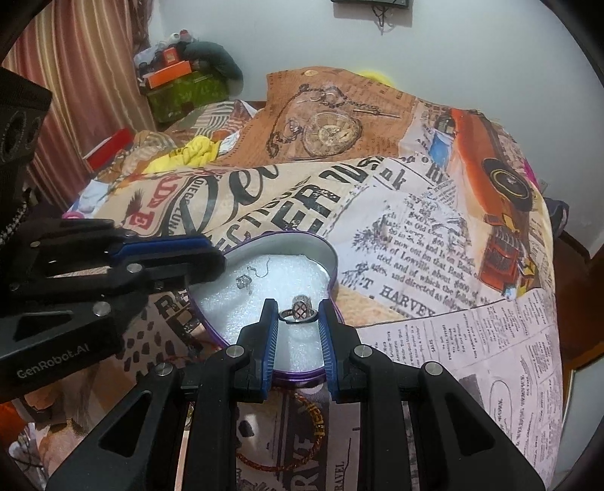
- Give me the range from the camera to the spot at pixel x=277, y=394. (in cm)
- ~12.2 centimeters
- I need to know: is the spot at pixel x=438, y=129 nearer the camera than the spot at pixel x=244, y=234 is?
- no
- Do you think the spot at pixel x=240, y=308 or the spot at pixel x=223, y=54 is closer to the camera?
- the spot at pixel x=240, y=308
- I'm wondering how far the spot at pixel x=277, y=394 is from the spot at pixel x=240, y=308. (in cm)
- ~5.9 centimeters
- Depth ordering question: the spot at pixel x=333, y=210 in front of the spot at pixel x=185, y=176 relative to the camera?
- yes
